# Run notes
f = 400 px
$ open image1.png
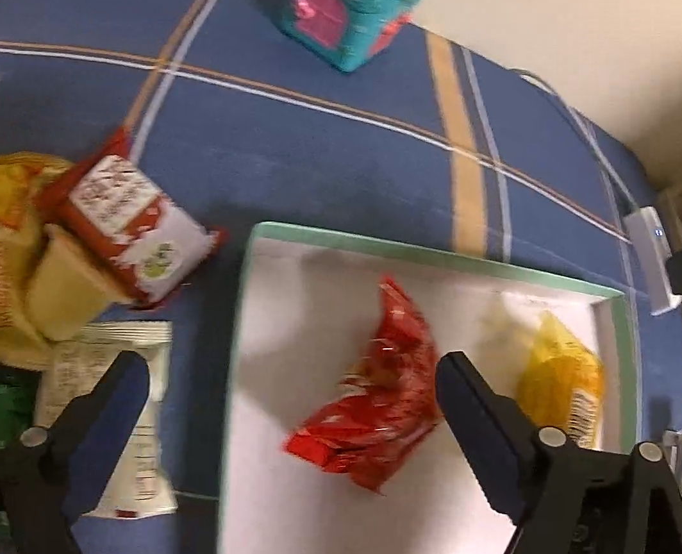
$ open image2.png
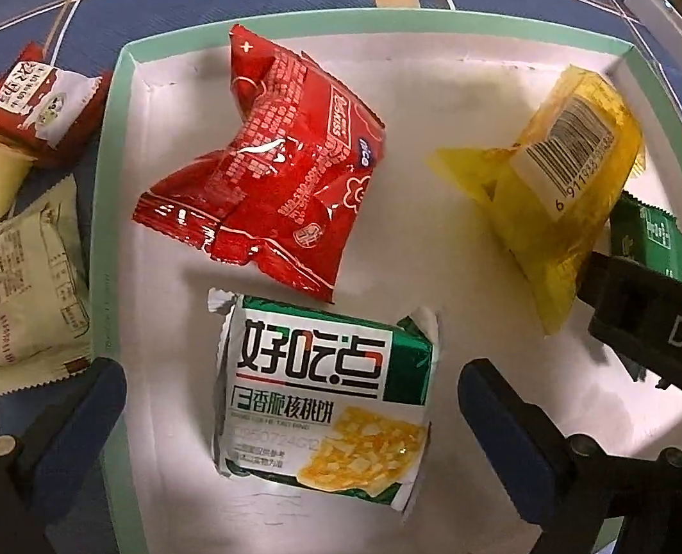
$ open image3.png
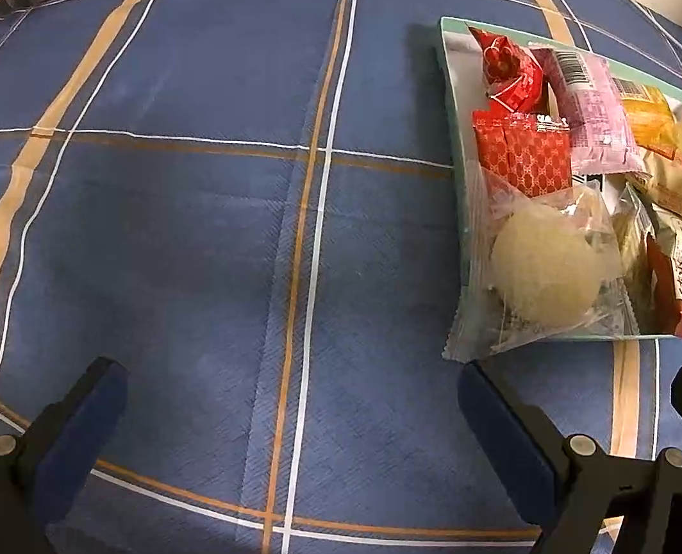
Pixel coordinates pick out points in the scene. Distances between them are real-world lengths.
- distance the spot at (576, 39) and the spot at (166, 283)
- 415 mm
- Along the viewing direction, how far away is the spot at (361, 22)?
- 275 mm
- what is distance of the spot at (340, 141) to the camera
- 237 mm
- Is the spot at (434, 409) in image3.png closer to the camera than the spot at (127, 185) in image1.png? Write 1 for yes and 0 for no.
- 0
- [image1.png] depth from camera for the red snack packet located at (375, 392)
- 155 mm
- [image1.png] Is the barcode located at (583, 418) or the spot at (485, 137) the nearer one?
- the barcode located at (583, 418)
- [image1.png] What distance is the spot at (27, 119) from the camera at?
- 160 mm
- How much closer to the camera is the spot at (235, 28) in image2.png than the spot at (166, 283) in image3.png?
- 85 mm
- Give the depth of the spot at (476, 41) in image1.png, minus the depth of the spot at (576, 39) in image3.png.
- 59 mm
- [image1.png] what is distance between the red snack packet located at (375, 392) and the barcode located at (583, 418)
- 128 mm
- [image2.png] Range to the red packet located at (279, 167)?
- 107 mm
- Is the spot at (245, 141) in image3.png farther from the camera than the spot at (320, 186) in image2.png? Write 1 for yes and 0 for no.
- 1
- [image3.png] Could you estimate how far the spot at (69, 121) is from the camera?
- 238 mm
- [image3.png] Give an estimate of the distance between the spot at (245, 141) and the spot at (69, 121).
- 155 mm
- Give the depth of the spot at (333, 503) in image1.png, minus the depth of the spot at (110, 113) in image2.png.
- 44 mm
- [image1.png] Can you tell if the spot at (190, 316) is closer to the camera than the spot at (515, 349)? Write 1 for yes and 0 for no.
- 1
